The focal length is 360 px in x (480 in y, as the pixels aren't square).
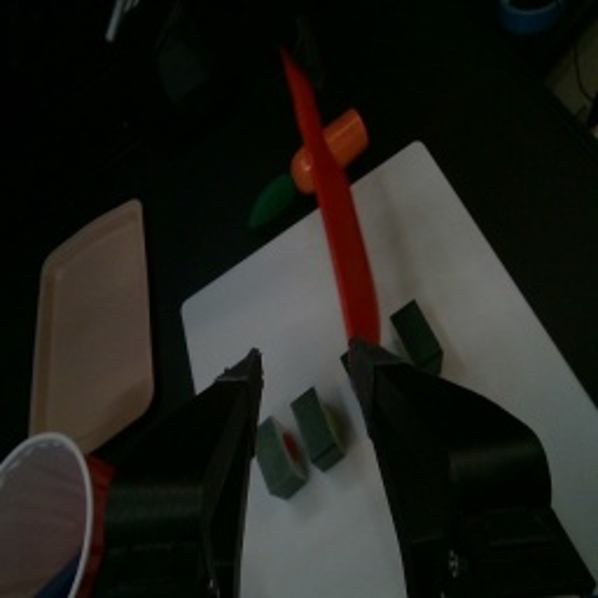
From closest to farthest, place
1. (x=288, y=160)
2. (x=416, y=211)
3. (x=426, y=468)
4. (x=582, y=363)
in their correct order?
(x=426, y=468) < (x=582, y=363) < (x=416, y=211) < (x=288, y=160)

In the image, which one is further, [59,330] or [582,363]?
[59,330]

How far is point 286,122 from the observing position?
38.9 cm

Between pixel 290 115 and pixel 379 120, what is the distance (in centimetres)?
9.8

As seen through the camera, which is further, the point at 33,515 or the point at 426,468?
the point at 33,515

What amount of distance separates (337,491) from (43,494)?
0.653 feet

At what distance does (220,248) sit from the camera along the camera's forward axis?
35.9 cm

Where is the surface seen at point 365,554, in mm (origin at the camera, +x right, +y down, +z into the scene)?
(44, 123, 235)

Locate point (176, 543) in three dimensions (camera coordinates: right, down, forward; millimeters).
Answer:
(-24, 35, 70)

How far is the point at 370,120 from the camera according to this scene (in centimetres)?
35.3

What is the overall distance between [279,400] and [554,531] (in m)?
0.229

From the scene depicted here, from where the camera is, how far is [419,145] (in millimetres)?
325

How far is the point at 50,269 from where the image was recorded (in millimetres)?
425

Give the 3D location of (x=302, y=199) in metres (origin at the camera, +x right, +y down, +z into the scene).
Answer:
(0.003, -0.076, 0.347)

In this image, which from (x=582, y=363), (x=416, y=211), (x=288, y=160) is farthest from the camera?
(x=288, y=160)

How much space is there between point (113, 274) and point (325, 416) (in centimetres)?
28.2

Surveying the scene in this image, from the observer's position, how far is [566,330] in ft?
0.789

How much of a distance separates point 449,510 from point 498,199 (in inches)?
10.36

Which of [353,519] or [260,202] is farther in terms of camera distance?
[260,202]

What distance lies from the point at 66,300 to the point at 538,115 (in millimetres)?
490

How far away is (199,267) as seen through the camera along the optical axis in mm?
360

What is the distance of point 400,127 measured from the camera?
0.339 meters

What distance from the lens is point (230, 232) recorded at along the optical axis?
36.2 centimetres
